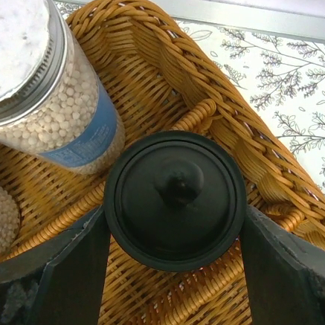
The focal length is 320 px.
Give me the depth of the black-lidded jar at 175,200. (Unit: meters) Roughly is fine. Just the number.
0.12
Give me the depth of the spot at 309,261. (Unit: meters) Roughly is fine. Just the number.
0.08
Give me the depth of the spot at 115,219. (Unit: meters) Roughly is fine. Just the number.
0.13
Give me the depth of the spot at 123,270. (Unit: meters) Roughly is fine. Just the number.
0.24
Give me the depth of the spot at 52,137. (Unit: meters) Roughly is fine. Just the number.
0.15
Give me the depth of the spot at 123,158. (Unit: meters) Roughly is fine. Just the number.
0.14
